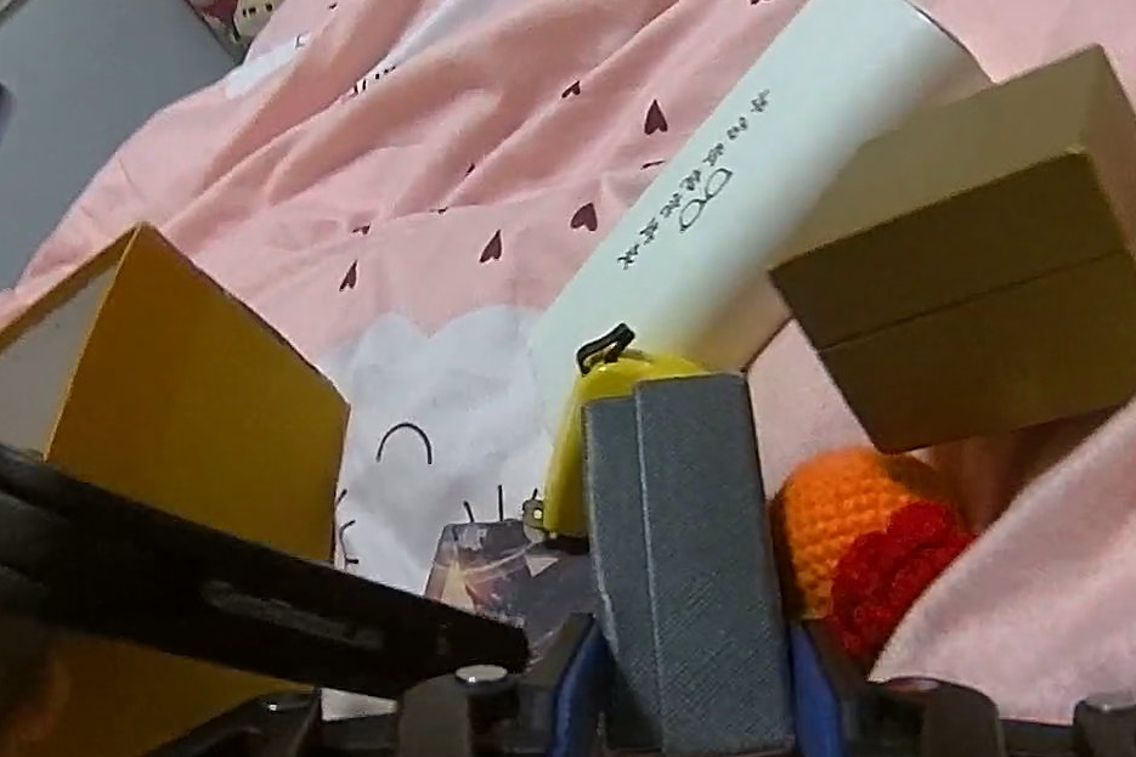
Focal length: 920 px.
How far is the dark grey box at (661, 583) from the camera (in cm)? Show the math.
Actual size ≈ 2.8 cm
Endpoints: (595, 590), (776, 572)
Apparent size = √((776 - 595)² + (590 - 572)²) = 182 px
Depth = focal length · actual size / apparent size = 920 · 2.8 / 182 = 14.2 cm
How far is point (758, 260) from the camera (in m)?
0.23
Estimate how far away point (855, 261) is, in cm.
14.0
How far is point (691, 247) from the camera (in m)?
0.24
